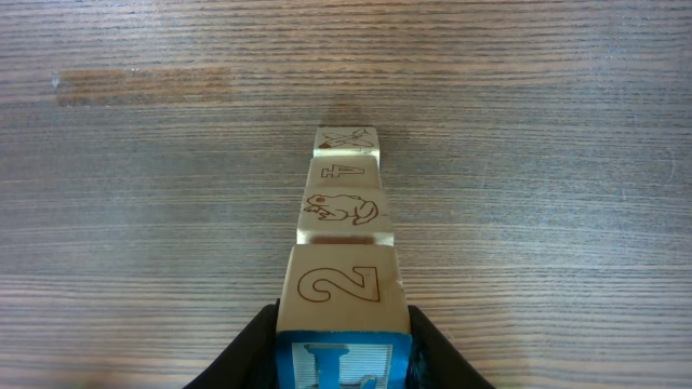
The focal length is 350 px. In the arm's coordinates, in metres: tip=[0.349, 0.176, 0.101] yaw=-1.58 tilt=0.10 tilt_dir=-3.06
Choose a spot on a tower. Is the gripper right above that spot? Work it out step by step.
Tower: pixel (345, 211)
Spot straight below the gripper: (341, 322)
Gap right in the image ≈ 0.002 m
Gap up in the image ≈ 0.016 m
Image right, in the arm's axes = (cos(yaw), sin(yaw)) = (cos(-1.58), sin(-1.58)) = (-0.009, -1.000)
Image up, in the arm's axes = (-sin(yaw), cos(yaw)) = (1.000, -0.009)
Move = gap right * image right + gap up * image up = 0.002 * (-0.009, -1.000) + 0.016 * (1.000, -0.009) = (0.016, -0.002) m
Target = tip + move = (0.349, 0.176) + (0.016, -0.002) = (0.365, 0.174) m
Length of the move = sqrt(0.016^2 + (-0.002)^2) = 0.016 m
Lined up (within 0.02 m)? 0.016 < 0.02, so yes
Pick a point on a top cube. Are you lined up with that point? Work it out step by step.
Top cube: pixel (345, 366)
Spot straight below the gripper: (341, 322)
Gap right in the image ≈ 0.001 m
Gap up in the image ≈ 0.004 m
Image right, in the arm's axes = (cos(yaw), sin(yaw)) = (cos(-1.58), sin(-1.58)) = (-0.009, -1.000)
Image up, in the arm's axes = (-sin(yaw), cos(yaw)) = (1.000, -0.009)
Move = gap right * image right + gap up * image up = 0.001 * (-0.009, -1.000) + 0.004 * (1.000, -0.009) = (0.004, -0.001) m
Target = tip + move = (0.349, 0.176) + (0.004, -0.001) = (0.353, 0.175) m
Length of the move = sqrt(0.004^2 + (-0.001)^2) = 0.004 m
Lined up (within 0.02 m)? 0.004 < 0.02, so yes
